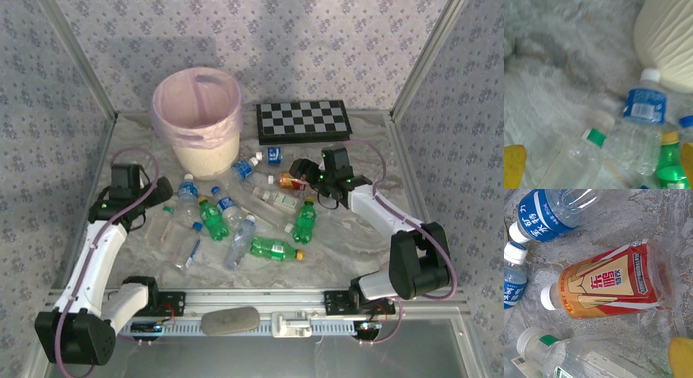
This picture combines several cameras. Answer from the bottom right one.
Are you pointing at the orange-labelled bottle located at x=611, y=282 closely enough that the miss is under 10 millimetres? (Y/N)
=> N
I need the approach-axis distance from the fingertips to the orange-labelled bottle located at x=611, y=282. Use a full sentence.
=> Depth-wise, along the approach, the orange-labelled bottle located at x=611, y=282 lies in front of the fingers by 67 millimetres.
